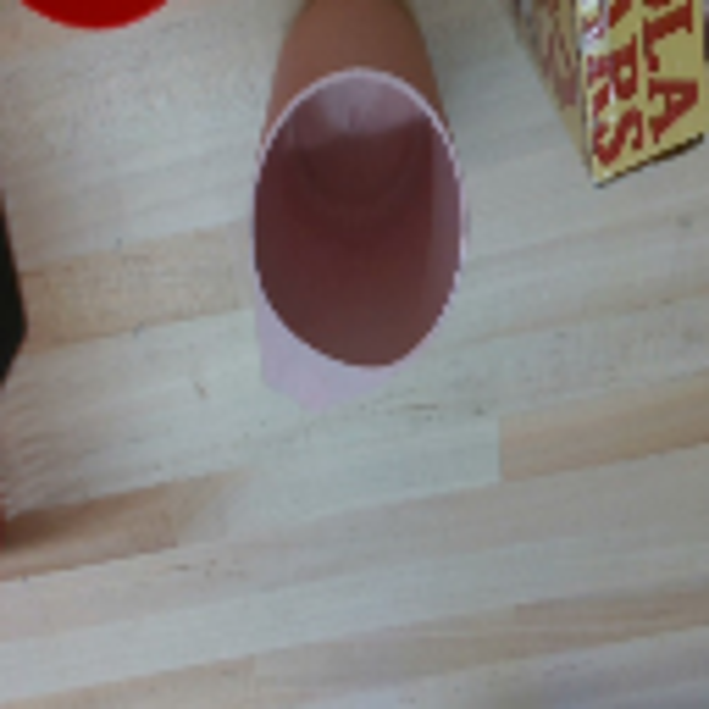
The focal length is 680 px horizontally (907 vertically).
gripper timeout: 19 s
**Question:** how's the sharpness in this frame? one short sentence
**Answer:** The image is soft and blurry, with low detail.

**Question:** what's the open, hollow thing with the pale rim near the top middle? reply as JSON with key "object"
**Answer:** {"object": "cup"}

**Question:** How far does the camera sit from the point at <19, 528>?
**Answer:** 0.36 meters

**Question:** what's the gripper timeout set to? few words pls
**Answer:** 19 s

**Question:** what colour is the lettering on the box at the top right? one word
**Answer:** red

